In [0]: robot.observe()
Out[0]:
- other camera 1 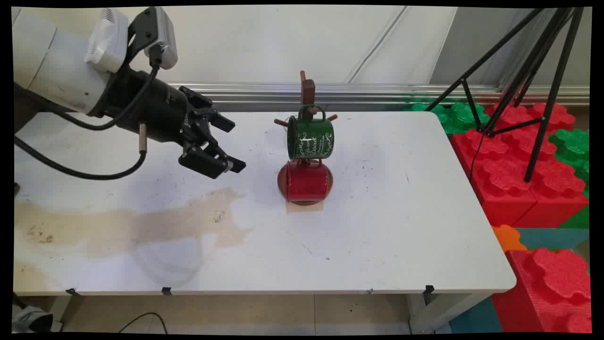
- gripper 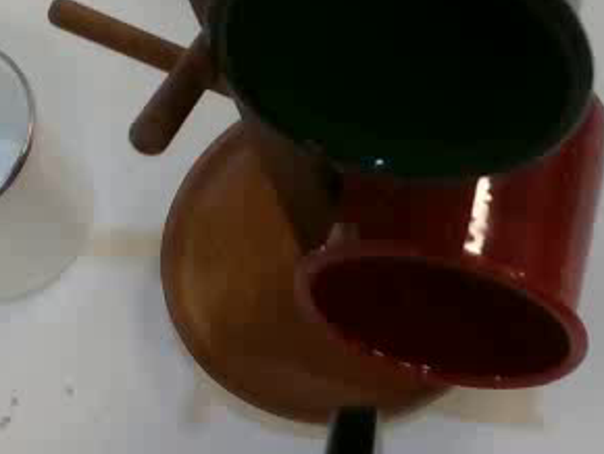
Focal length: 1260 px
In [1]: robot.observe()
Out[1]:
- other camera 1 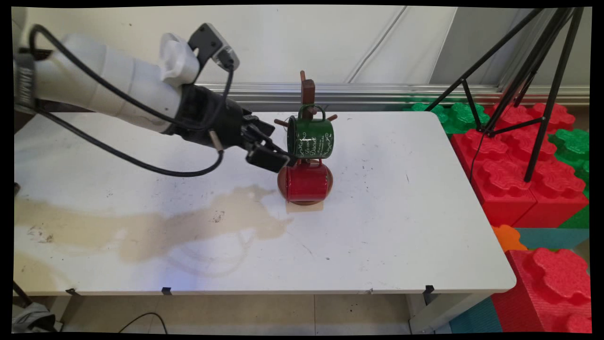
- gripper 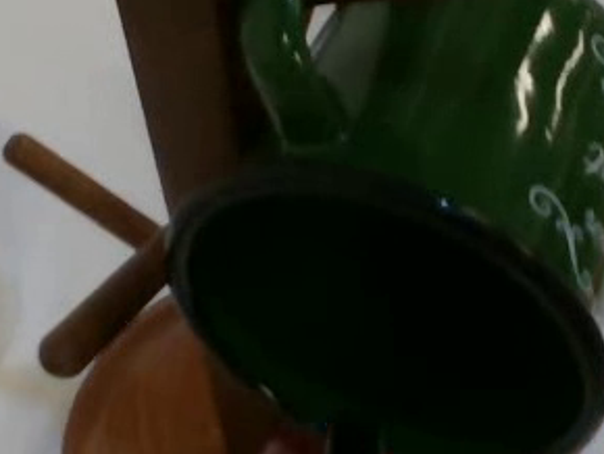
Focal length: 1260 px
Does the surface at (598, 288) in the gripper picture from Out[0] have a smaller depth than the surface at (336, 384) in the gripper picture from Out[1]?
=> No
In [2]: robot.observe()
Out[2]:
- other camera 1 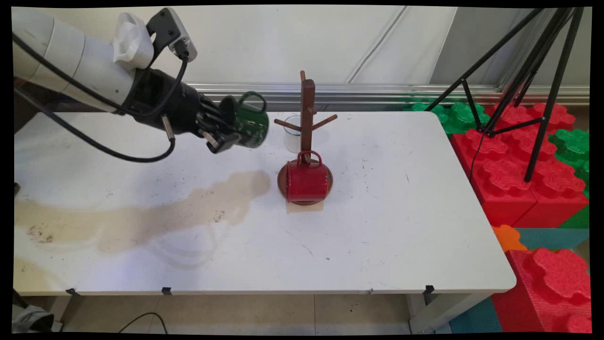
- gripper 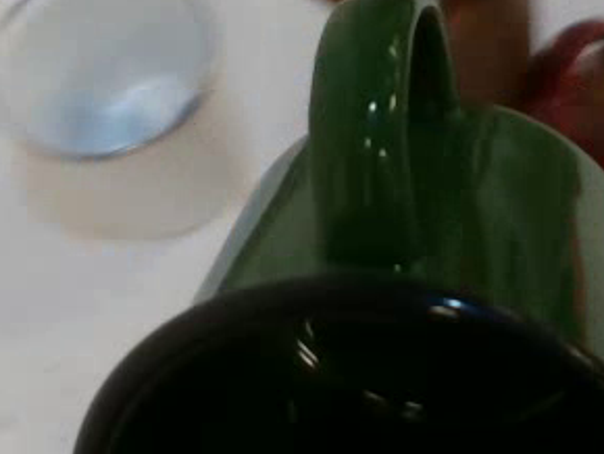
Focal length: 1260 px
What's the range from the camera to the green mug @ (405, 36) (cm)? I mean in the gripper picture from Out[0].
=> Approximately 31.5 cm
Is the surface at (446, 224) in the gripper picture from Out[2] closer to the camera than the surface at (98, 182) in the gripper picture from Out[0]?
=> Yes
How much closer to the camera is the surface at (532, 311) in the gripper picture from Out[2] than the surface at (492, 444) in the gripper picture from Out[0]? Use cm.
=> 33.7 cm
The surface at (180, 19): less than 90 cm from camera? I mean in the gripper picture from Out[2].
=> Yes
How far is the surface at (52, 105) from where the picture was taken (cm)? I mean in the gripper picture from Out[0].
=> Approximately 59.2 cm
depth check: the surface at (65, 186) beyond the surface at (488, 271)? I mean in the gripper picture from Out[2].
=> Yes
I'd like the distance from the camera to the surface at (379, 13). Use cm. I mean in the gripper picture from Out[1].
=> Approximately 24.7 cm
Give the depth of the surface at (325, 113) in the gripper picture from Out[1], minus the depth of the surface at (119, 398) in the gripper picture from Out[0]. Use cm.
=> -29.5 cm
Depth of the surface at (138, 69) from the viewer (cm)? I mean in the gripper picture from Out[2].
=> Approximately 54.8 cm
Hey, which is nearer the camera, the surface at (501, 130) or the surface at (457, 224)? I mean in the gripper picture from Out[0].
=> The surface at (501, 130)
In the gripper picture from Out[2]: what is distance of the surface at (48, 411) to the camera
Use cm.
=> Approximately 50.5 cm
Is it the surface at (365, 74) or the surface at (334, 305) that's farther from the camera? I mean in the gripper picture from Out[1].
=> The surface at (334, 305)
